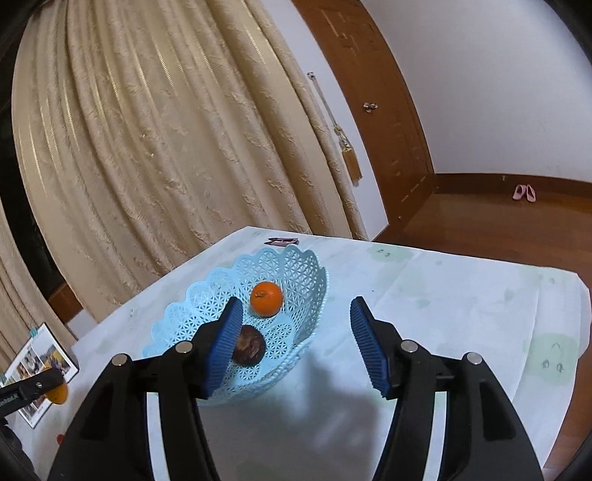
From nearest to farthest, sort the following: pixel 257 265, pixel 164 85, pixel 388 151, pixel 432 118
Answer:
pixel 257 265, pixel 164 85, pixel 388 151, pixel 432 118

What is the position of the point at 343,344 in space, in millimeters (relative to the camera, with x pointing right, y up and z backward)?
(41, -89, -182)

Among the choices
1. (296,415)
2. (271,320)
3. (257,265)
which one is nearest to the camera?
(296,415)

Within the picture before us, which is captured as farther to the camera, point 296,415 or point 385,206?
point 385,206

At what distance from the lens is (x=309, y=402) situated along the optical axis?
14.3 centimetres

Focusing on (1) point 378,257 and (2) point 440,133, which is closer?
(1) point 378,257

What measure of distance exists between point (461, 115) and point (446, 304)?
2.159m

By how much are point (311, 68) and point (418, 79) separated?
4.087 feet

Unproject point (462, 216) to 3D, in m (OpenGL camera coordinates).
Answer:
(1.324, 0.197, -1.502)

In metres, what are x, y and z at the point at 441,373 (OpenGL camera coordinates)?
(0.053, -0.048, -0.061)

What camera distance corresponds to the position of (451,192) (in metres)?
1.883

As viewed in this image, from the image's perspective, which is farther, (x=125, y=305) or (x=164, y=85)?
(x=164, y=85)

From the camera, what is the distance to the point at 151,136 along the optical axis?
1.848 ft

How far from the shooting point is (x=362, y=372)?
0.150 metres

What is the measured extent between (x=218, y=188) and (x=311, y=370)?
78.2 cm

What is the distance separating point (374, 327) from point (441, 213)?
198.8cm

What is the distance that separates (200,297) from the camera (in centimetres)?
28.5

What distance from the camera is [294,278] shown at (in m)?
0.260

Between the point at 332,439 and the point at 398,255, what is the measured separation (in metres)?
0.208

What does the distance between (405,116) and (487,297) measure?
6.535 feet

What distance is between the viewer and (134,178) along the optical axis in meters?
0.639

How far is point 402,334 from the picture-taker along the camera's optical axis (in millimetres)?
164

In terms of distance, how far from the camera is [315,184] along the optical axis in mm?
929
